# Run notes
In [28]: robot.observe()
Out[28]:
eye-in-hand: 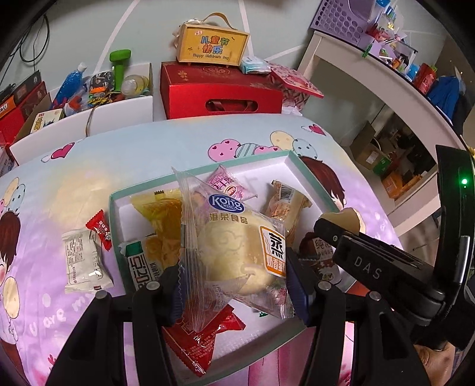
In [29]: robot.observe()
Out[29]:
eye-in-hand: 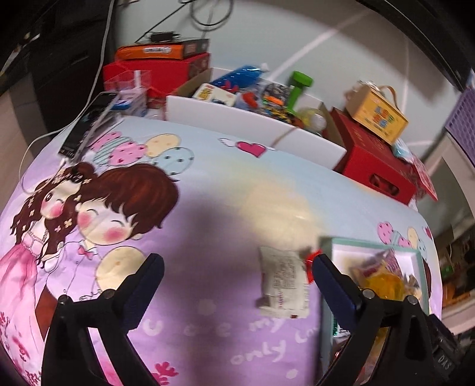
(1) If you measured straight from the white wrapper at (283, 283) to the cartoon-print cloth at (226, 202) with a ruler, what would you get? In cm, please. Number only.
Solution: 12.9
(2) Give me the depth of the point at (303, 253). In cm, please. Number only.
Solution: 22.7
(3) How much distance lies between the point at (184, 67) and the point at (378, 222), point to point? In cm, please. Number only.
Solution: 58.6
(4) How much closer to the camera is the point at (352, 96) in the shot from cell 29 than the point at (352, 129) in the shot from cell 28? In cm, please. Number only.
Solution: 77.7
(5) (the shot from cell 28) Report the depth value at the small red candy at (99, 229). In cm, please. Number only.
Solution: 16.8
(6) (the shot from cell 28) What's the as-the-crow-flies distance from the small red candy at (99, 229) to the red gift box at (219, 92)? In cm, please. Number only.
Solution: 39.7
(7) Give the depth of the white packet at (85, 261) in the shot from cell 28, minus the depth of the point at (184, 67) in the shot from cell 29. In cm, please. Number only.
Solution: -21.7
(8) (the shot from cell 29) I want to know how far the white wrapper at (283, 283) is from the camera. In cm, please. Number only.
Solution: 18.4
